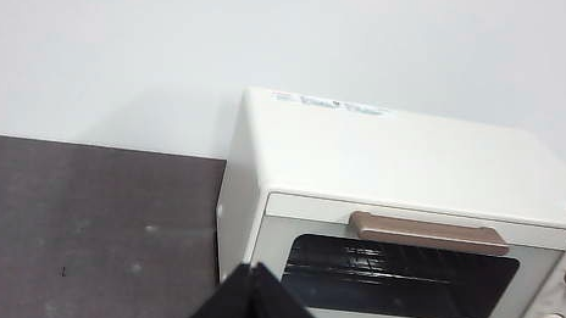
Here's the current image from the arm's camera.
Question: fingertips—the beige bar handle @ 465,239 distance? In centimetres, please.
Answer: 38.4

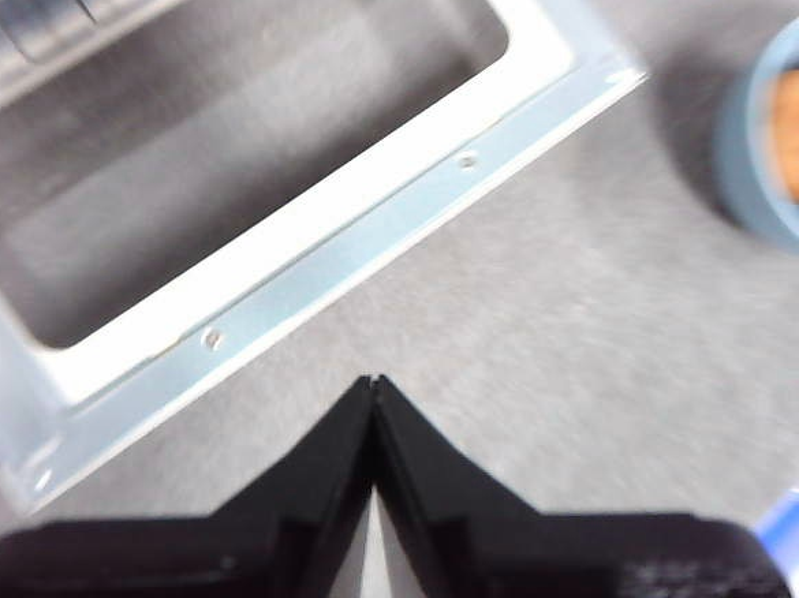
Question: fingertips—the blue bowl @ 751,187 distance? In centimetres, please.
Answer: 24.4

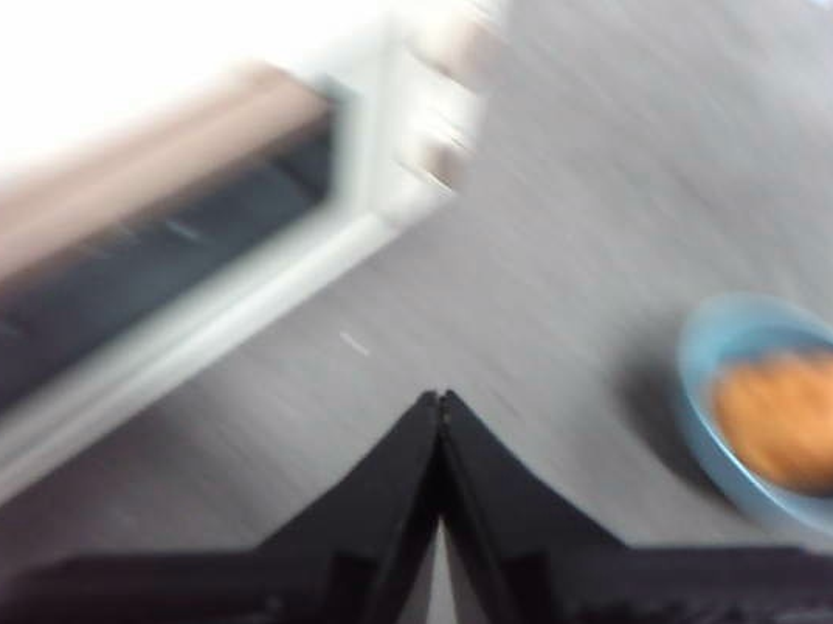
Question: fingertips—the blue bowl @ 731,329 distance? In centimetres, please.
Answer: 34.1

